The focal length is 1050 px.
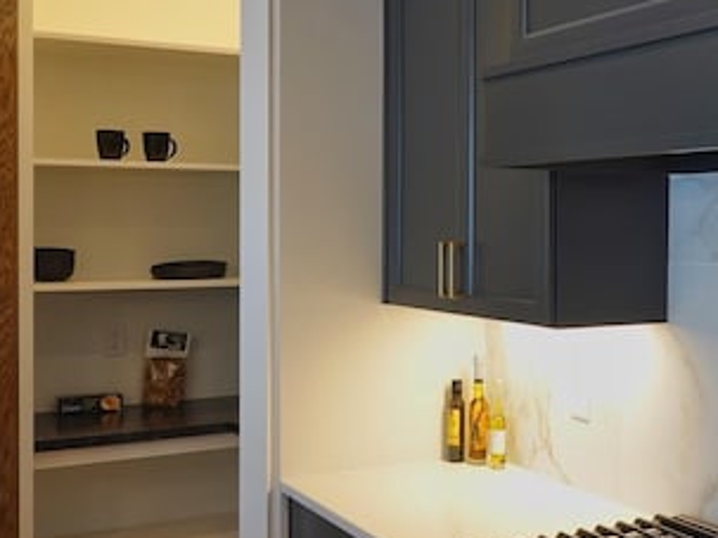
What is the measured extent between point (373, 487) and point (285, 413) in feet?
0.97

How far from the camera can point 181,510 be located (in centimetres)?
393

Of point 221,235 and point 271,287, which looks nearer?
point 271,287

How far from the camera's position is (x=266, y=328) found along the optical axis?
8.83 feet

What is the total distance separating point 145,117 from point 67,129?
0.28 meters

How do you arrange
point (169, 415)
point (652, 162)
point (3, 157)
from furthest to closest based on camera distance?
point (169, 415)
point (3, 157)
point (652, 162)

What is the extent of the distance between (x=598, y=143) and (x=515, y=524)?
0.93m

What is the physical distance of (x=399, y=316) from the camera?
282 cm

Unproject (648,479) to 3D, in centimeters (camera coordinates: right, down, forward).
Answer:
(64, 47, 226)

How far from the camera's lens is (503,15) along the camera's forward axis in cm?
227

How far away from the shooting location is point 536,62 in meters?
1.83

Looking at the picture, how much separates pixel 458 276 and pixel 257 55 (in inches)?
30.2

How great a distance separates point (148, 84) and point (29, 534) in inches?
68.2

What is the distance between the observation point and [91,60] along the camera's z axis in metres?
3.86

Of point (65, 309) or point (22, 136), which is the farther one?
point (65, 309)

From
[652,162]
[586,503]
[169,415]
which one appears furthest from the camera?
[169,415]

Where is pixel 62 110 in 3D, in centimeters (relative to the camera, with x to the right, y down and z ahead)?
(-104, -56, 387)

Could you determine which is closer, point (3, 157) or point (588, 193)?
point (588, 193)

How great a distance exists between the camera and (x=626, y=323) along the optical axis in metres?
2.17

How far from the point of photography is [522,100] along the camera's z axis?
188 cm

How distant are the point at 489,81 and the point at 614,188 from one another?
0.40 meters

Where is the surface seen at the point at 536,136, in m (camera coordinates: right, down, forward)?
(0.31, -0.23, 1.84)

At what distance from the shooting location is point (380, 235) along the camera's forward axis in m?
2.80
